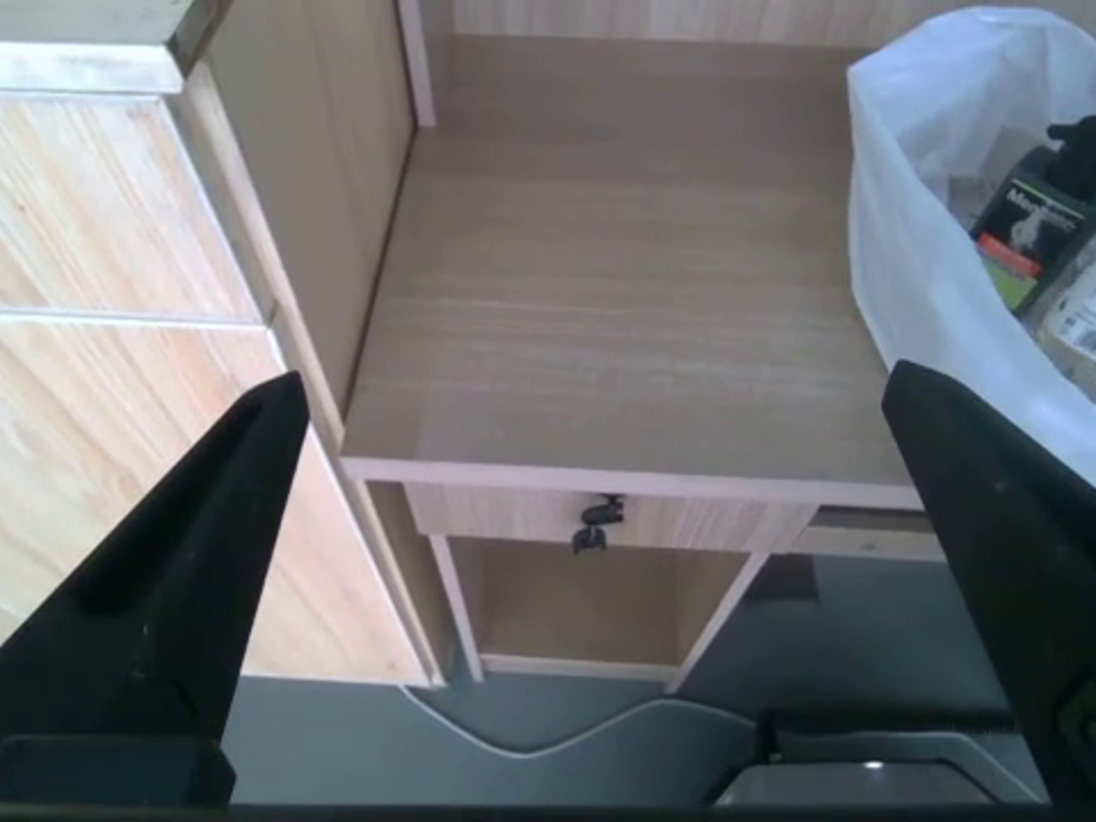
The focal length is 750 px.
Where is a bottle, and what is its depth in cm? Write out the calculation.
Location: (1058, 197)
Edge pixels: (1014, 167), (1089, 236)
Span in the image = √((1089 − 1014)² + (236 − 167)²) = 102 px
True span ≈ 6.1 cm
Depth = focal length × true span / span in the image = 750 × 6.1 / 102 = 44.9 cm
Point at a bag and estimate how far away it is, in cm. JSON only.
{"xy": [996, 71], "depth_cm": 51.9}
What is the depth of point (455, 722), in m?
1.04
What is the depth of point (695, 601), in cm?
85.6
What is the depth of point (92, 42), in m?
0.25
